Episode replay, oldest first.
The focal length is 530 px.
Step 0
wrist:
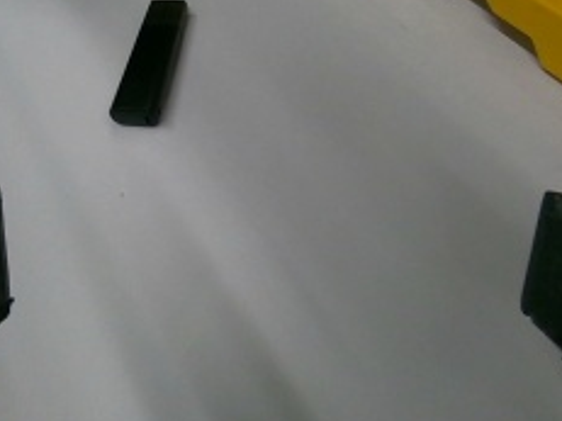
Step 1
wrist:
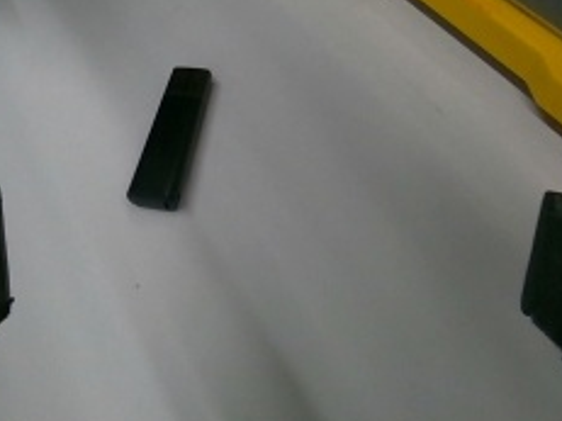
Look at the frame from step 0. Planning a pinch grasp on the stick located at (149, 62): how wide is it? approximately 1.9 cm
